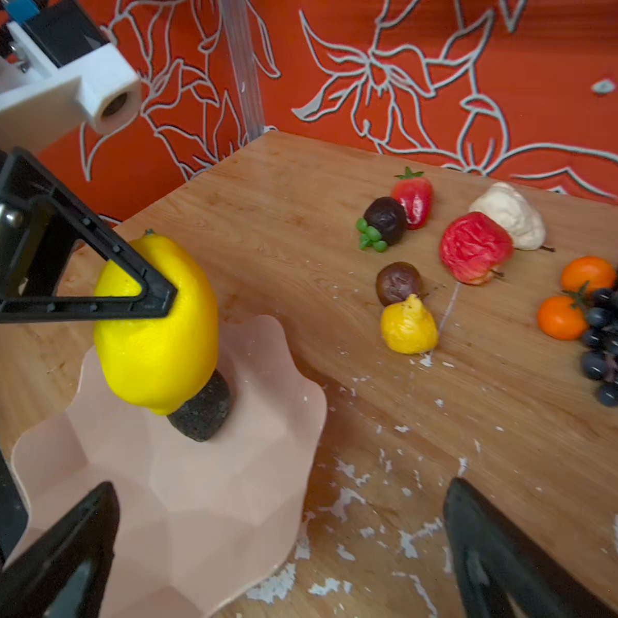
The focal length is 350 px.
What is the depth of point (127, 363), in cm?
16.2
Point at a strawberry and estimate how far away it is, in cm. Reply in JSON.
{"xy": [412, 189], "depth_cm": 49.0}
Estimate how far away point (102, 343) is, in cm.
16.3
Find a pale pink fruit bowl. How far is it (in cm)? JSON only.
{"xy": [209, 498], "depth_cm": 29.5}
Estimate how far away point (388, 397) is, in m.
0.339
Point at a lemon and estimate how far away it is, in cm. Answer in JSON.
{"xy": [157, 355], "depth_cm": 16.3}
